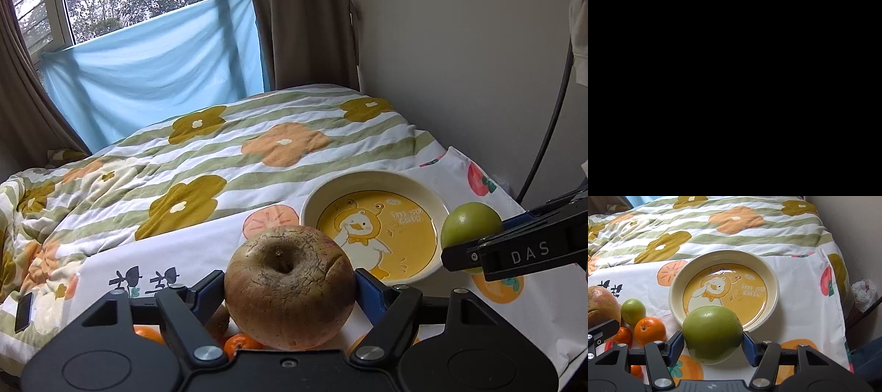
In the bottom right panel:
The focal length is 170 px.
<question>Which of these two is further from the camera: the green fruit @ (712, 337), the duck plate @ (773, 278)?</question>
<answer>the duck plate</answer>
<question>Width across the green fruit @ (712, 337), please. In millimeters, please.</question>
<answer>About 47 millimeters, judging by the image.</answer>
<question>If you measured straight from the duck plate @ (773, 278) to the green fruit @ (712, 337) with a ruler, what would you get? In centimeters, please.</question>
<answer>My estimate is 21.3 centimeters.</answer>
